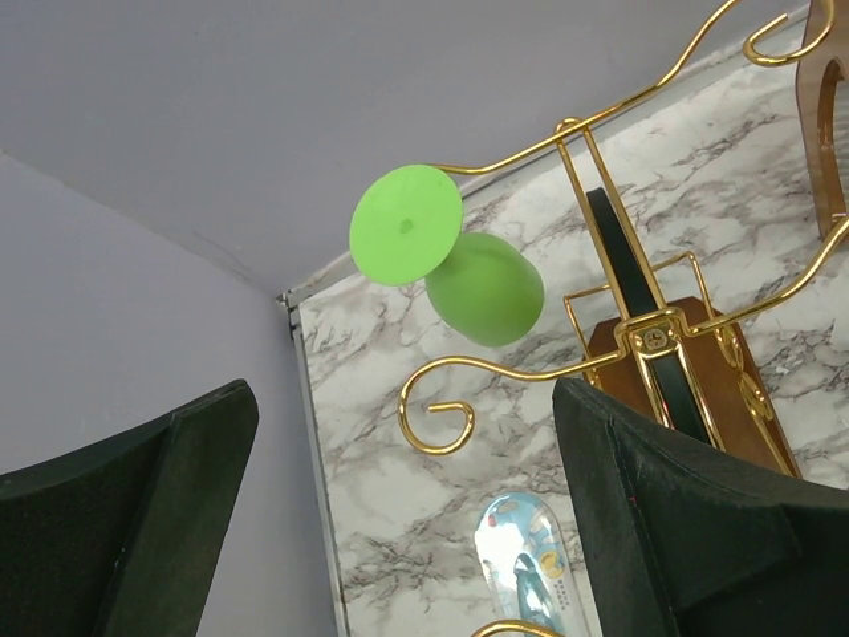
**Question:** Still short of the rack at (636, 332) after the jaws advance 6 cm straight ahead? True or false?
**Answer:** false

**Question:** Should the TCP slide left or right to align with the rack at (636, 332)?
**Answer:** right

